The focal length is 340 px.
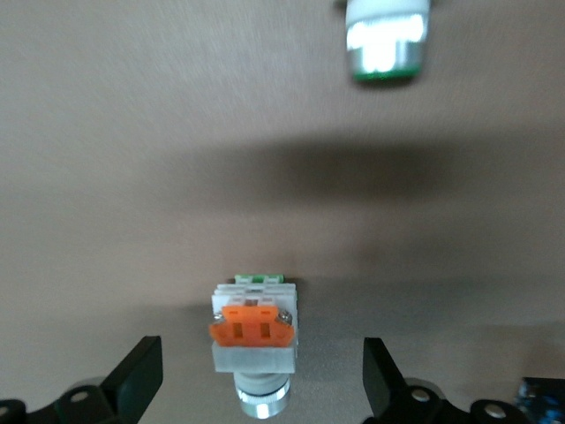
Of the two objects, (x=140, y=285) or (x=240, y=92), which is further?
(x=140, y=285)

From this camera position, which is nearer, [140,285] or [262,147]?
[262,147]

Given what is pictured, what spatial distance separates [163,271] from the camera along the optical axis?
173 millimetres

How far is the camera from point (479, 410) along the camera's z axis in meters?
0.097

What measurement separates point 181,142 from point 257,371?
10.8cm

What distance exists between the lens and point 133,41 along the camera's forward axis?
0.455 ft

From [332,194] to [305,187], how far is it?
0.013 metres

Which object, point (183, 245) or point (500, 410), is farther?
point (183, 245)

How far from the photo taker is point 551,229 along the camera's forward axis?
0.493 ft

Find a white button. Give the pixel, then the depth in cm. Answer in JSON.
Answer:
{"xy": [252, 340], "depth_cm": 15.1}

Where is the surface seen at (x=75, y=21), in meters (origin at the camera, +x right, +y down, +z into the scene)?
(-0.085, -0.079, 0.138)

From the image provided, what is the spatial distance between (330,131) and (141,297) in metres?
0.127

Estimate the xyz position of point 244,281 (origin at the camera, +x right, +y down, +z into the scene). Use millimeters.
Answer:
(-20, 32, 168)

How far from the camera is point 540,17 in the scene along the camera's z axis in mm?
125

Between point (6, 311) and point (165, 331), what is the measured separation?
90 mm

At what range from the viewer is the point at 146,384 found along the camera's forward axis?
0.134 meters

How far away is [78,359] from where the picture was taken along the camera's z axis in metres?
0.196

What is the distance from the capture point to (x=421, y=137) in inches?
5.59
